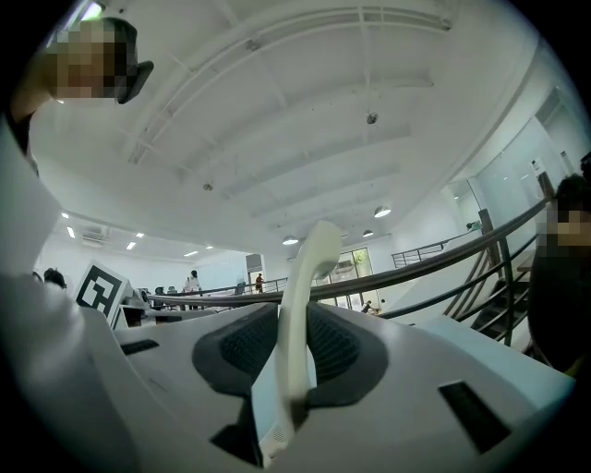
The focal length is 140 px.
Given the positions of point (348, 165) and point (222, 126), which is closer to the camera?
point (222, 126)

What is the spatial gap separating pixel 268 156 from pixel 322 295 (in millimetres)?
3269

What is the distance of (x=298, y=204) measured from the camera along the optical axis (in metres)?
4.988

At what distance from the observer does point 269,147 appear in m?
2.787

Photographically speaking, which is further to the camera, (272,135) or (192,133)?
(272,135)

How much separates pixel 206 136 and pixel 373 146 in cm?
385.3

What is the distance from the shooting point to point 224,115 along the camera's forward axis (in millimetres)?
1838

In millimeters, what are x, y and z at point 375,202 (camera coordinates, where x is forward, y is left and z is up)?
(5208, -3299, 1286)

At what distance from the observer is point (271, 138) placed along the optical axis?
2.564 m

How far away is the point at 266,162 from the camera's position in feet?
10.411

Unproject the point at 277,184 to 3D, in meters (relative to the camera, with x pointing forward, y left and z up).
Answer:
(3.972, 0.527, 1.473)

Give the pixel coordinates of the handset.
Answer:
(309,260)

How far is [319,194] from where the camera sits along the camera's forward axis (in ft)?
15.107

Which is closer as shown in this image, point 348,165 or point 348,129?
point 348,129

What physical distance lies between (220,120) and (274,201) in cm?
305.5

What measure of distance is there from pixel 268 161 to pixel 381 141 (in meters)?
2.949

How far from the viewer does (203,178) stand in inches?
117.00

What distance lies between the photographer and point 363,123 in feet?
7.874
